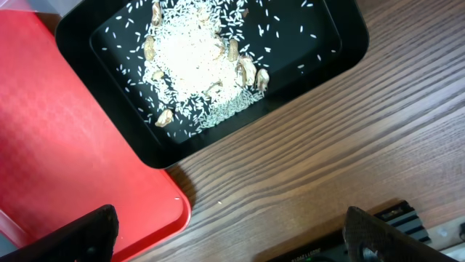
the black tray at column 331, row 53 left or right of hand - right
depth to the black tray - 25.7 centimeters
tool-frame up/down offset to the black tray - 4.1 centimeters up
